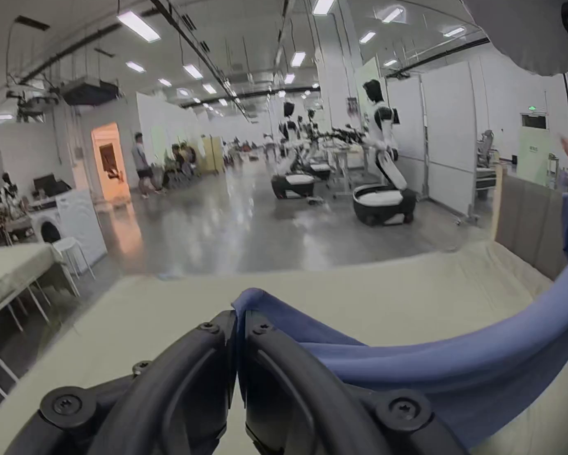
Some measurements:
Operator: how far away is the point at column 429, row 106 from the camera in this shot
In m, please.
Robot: 2.566
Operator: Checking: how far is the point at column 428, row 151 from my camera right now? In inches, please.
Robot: 113.4
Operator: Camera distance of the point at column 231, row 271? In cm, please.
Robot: 193.8
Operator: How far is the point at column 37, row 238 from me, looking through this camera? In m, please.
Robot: 1.499
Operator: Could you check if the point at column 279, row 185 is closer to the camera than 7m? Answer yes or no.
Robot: yes
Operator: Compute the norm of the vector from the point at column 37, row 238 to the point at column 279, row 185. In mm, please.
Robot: 3497
